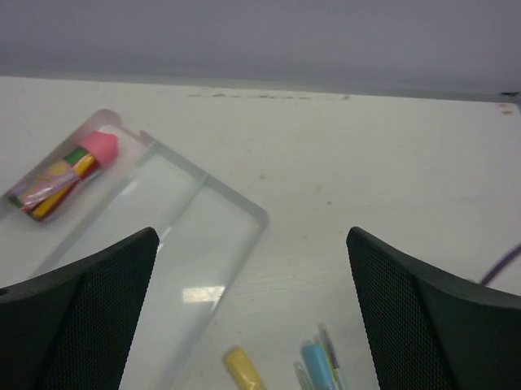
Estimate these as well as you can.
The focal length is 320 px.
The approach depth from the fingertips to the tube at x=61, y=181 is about 16.6 centimeters.
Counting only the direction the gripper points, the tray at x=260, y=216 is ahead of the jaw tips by 18.9 centimeters.
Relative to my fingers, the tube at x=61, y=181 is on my left.
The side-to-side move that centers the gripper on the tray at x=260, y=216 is 0.3 centimeters right.
